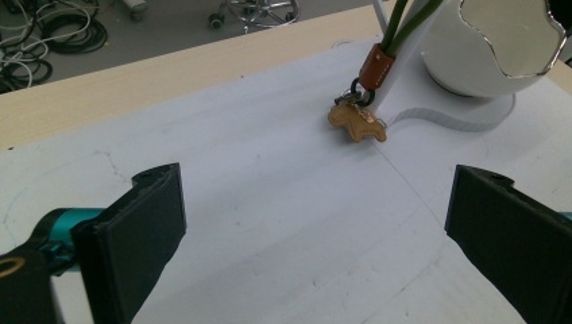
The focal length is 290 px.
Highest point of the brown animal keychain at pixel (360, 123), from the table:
0.8 inches
